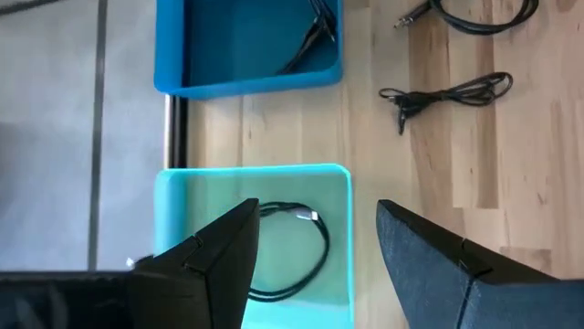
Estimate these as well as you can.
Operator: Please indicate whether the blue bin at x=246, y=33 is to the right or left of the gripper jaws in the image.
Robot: left
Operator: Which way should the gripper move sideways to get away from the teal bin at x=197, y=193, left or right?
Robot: right
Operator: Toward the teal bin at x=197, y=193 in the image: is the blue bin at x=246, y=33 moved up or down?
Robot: down
